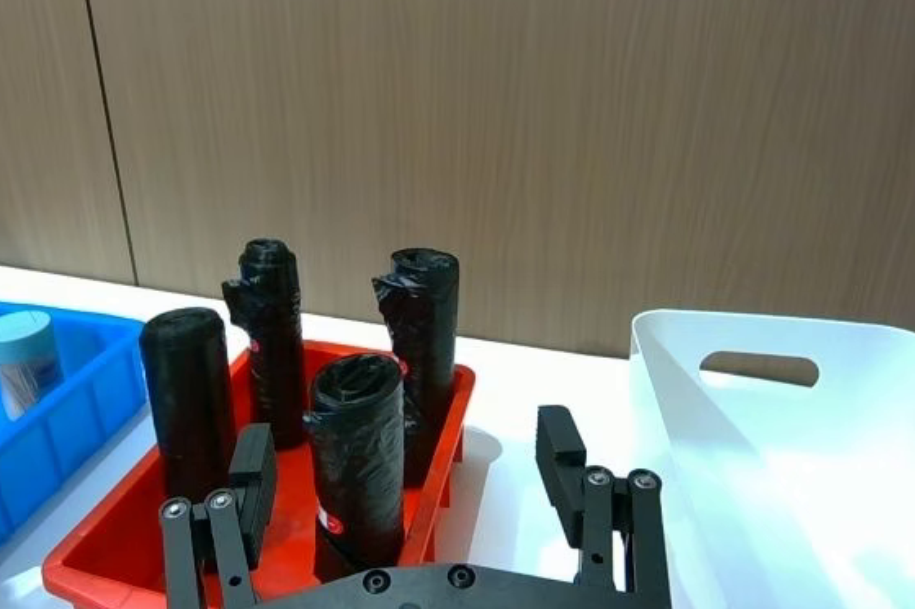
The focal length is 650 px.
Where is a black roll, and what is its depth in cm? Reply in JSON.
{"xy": [355, 428], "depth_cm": 28.1}
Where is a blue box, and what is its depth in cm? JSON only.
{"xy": [4, 466], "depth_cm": 40.3}
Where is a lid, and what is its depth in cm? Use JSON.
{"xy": [18, 338], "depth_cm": 48.9}
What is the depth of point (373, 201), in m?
0.635
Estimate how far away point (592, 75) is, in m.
0.531
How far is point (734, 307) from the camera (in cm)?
56.5
